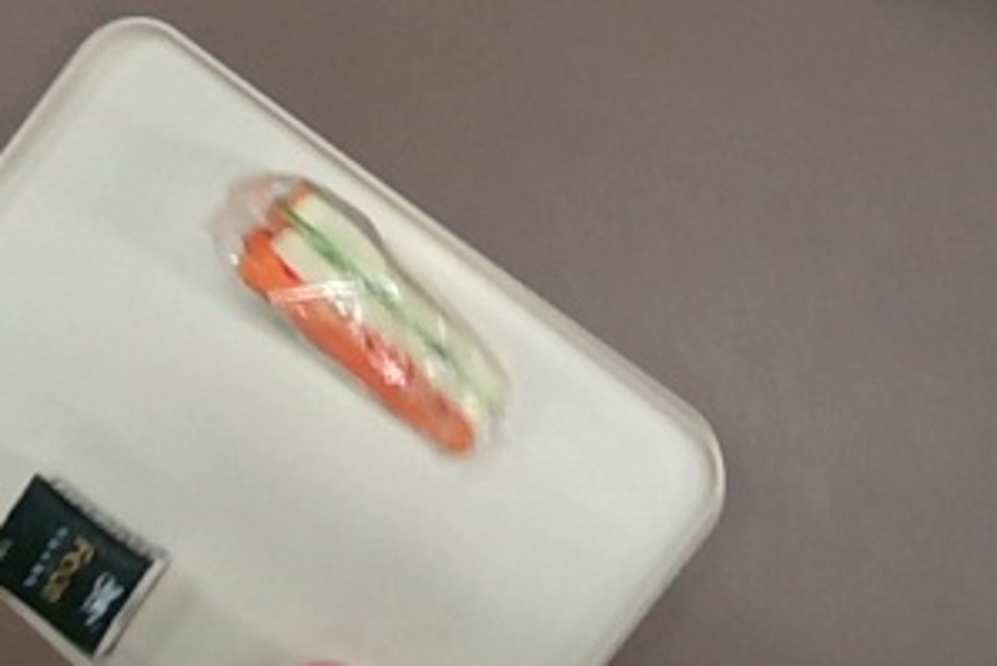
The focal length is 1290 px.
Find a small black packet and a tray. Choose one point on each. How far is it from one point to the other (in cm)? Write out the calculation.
Small black packet: pixel (78, 570), depth: about 59.2 cm
Tray: pixel (71, 336), depth: about 63.9 cm
Gap across the image: about 10.6 cm
Depth gap = 63.9 - 59.2 = 4.7 cm
Total distance = sqrt(gap across the image^2 + depth gap^2) = sqrt(10.6^2 + 4.7^2) = 11.6 cm
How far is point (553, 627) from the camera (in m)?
0.574
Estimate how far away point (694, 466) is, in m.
0.572
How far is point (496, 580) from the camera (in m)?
0.581
